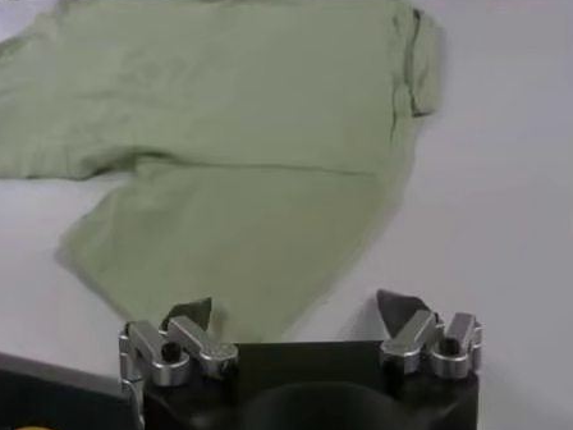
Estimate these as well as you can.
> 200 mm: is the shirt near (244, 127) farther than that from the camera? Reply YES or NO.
YES
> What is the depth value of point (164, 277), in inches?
about 10.7 in
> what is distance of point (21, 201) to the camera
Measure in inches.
about 13.4 in
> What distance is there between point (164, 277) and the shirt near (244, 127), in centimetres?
about 16.7 cm
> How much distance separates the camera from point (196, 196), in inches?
about 12.7 in
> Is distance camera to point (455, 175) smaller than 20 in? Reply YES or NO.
YES
